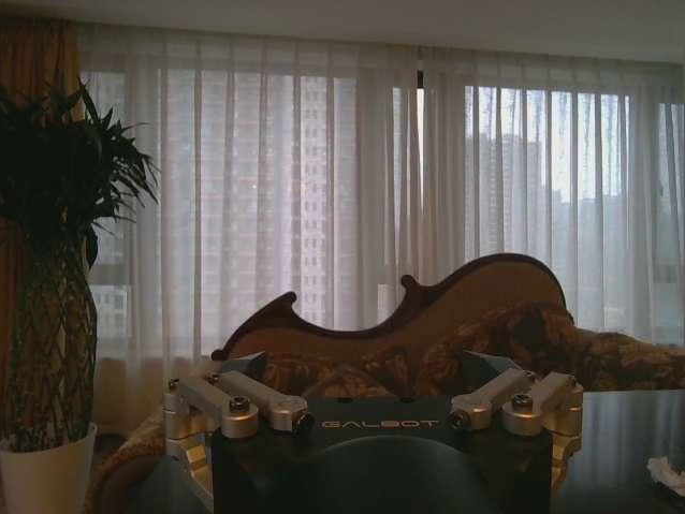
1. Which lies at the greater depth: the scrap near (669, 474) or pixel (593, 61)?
pixel (593, 61)
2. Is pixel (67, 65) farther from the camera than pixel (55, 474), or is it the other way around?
pixel (67, 65)
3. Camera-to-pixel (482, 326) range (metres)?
1.81
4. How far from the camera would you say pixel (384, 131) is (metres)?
2.64
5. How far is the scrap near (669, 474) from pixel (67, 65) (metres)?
2.91
